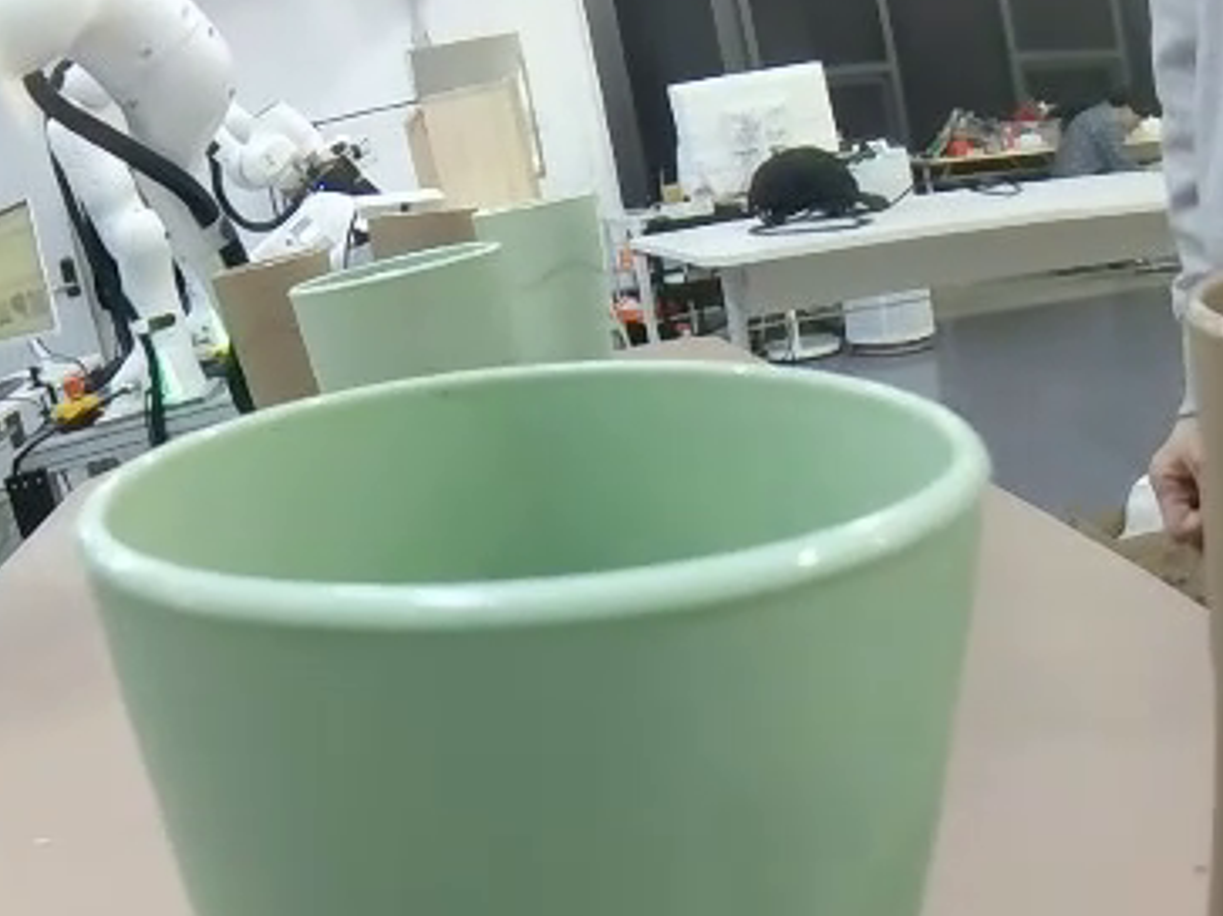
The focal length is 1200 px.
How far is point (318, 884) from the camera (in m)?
0.078
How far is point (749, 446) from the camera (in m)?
0.122
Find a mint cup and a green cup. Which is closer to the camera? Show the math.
Mint cup: pixel (544, 729), depth ≈ 6.9 cm
Green cup: pixel (416, 314), depth ≈ 44.2 cm
Comparison: 6.9 < 44.2
Closer: mint cup
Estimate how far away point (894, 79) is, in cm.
594.1
